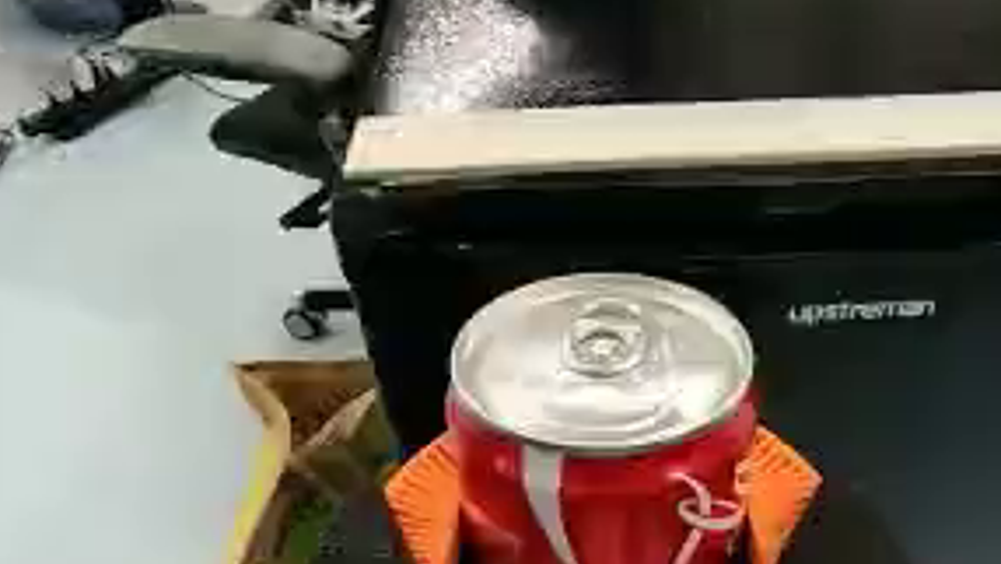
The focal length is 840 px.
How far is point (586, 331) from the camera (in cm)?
16.0
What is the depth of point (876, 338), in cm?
40.5
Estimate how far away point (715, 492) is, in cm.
14.4
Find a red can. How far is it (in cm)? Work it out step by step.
Location: (596, 408)
Opposite edges: (463, 539), (736, 539)
Span in the image = 736 - 463 = 273 px
Actual span ~ 5.0 cm
Distance = focal length * actual span / span in the image = 840 * 5.0 / 273 = 15.4 cm
